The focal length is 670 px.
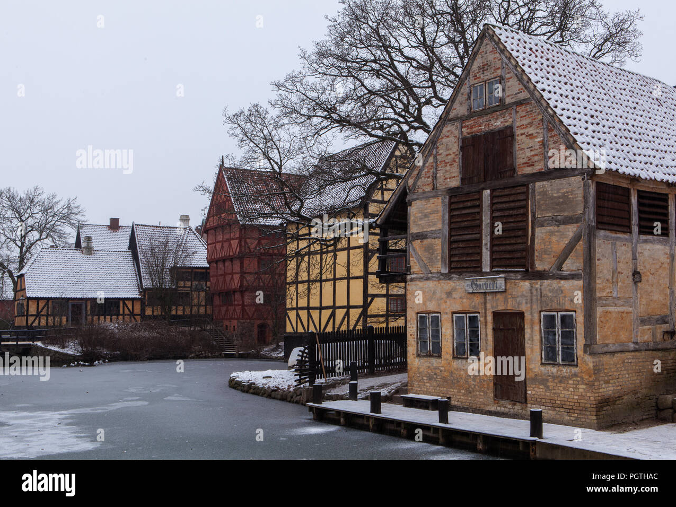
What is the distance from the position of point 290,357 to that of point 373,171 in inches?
424

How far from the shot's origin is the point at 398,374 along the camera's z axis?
2340cm

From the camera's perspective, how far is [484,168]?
16100 mm

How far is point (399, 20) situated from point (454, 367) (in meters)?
11.6

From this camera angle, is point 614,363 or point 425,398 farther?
point 425,398

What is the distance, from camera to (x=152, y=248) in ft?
170

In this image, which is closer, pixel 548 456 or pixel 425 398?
pixel 548 456

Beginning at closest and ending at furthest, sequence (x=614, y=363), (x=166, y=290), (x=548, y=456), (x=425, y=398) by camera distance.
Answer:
(x=548, y=456) → (x=614, y=363) → (x=425, y=398) → (x=166, y=290)

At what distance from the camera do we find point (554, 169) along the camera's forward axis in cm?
1453

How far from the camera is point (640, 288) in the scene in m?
14.8

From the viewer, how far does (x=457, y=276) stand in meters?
16.5

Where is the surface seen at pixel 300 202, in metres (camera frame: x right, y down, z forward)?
(-1.28, -1.76, 23.08)

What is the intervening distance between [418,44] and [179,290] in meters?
35.0

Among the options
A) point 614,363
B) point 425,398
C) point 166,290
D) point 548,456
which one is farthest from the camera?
point 166,290

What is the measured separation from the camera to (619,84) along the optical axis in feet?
58.7

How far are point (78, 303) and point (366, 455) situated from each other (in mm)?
41468

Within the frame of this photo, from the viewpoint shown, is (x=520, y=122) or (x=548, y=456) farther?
(x=520, y=122)

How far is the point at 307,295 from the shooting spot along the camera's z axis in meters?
34.8

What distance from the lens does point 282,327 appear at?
45.6 meters

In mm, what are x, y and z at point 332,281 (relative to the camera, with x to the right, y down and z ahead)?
(-261, 1396, 33032)

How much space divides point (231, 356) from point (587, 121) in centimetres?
3203

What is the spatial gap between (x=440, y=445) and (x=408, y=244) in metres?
5.98

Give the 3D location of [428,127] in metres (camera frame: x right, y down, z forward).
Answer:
(2.92, -4.08, 21.77)
